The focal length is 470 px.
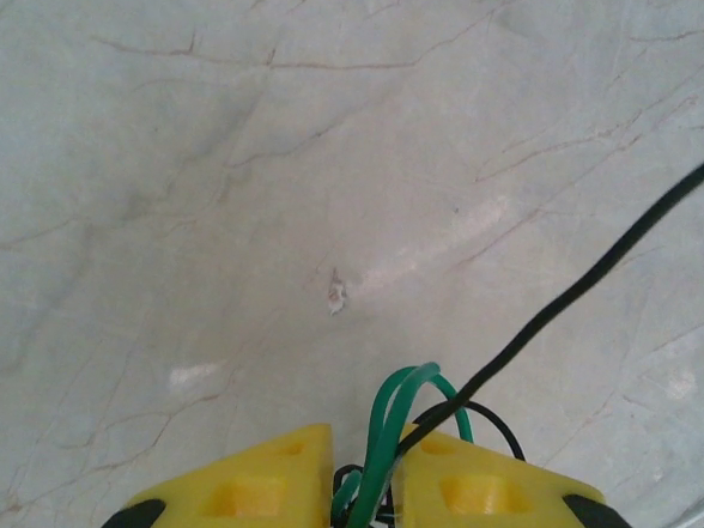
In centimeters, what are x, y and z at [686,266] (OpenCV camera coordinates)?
(10.4, 0.1, 14.3)

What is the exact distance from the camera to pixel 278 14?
0.090 meters

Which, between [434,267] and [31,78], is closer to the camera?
[31,78]

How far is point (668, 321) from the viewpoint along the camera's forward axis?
5.88 inches

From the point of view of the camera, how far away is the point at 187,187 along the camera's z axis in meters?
0.095

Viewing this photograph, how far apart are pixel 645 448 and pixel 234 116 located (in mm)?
179

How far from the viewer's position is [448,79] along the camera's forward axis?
0.103 metres

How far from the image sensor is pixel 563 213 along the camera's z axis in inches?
4.87

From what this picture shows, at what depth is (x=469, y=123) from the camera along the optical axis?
108mm

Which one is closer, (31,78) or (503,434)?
(31,78)

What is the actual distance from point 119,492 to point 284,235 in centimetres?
7.6

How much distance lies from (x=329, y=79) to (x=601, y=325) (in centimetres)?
10.8

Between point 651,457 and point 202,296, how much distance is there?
17.3 centimetres

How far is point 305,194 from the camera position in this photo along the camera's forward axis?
10.3 centimetres

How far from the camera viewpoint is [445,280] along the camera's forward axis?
0.120 m

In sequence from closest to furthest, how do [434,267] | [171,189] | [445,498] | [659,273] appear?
[445,498] → [171,189] → [434,267] → [659,273]

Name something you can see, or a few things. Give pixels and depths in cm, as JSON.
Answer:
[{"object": "table", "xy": [220, 162], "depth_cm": 9.6}]

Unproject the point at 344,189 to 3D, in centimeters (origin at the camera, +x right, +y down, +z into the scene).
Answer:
(-0.2, -1.6, 10.5)
